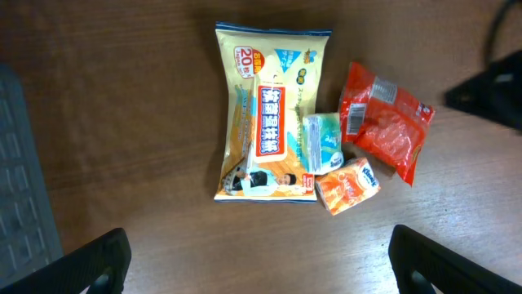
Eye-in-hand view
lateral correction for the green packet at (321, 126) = right
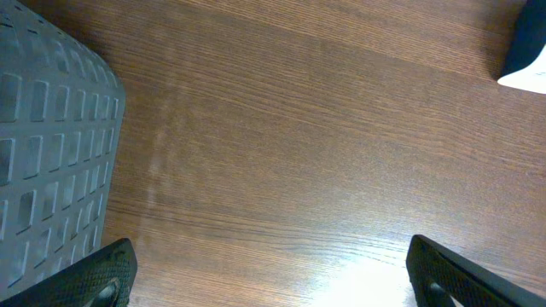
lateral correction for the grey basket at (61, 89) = left
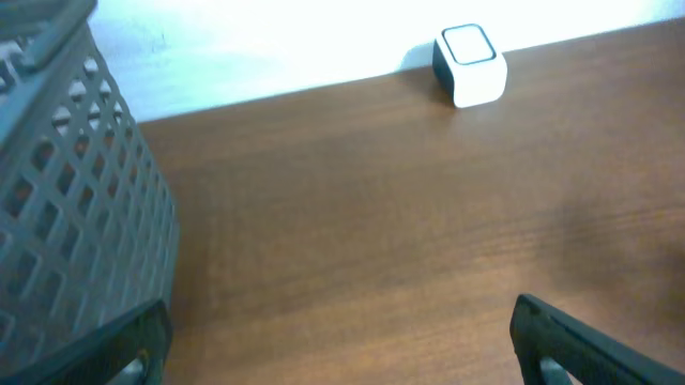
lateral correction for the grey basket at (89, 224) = left
